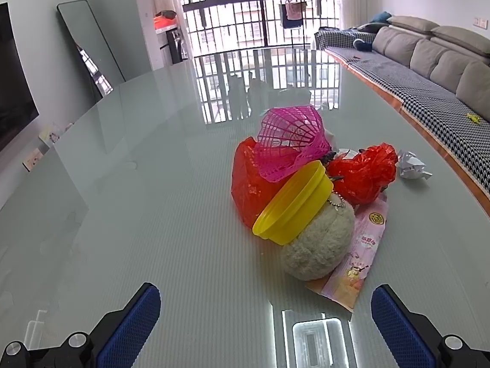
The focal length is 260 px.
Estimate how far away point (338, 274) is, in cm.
18.8
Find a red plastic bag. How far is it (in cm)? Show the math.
Position in the image: (369, 171)
Opposite edges: (359, 153), (372, 201)
Span in pixels = √((372 - 359)² + (201 - 153)²) = 50 px
Real span ≈ 4.5 cm
Depth = focal length · real span / span in pixels = 260 · 4.5 / 50 = 23.4 cm
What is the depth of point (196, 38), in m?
3.078
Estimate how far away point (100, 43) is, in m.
1.526
